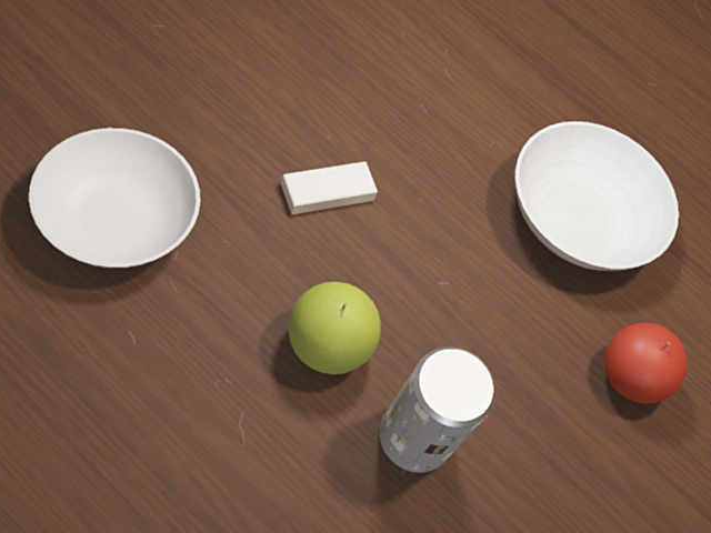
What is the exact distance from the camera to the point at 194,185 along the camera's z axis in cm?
86.4

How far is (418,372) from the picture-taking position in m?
0.729

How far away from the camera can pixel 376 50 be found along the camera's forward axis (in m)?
1.041

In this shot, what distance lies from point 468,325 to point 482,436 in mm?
109

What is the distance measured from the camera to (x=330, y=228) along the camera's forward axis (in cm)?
91.9

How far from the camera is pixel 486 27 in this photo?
109.4 cm

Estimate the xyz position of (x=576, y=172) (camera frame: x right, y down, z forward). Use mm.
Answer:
(233, -99, 1005)

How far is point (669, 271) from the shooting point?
3.215 feet

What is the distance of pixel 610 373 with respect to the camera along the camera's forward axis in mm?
870

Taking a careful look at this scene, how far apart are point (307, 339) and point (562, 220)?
1.080ft

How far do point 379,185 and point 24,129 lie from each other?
33.8 centimetres

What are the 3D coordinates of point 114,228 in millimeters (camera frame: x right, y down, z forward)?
(-215, -34, 867)

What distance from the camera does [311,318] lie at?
79.5cm

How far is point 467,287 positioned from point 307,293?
0.180 m

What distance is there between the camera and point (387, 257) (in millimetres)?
917

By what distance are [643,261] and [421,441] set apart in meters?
0.310

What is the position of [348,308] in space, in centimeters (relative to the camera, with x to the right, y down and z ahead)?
(-0.6, 3.5, 79.8)
